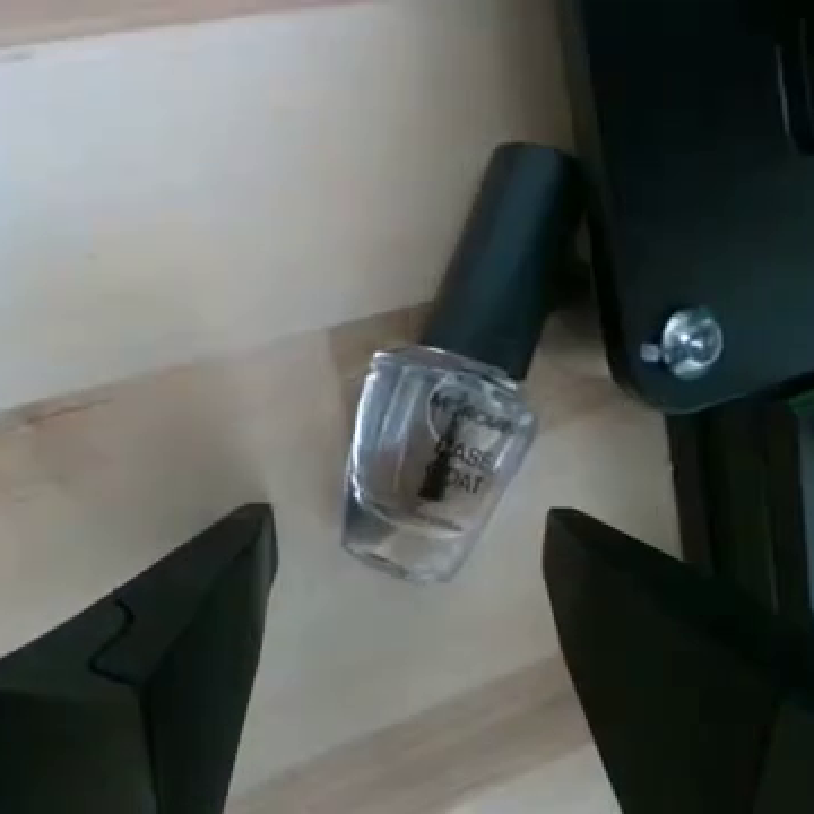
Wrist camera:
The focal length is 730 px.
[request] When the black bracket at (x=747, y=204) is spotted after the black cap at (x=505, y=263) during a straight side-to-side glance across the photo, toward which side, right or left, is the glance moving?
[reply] right
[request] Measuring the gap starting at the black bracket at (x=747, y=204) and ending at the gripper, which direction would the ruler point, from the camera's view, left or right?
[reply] left
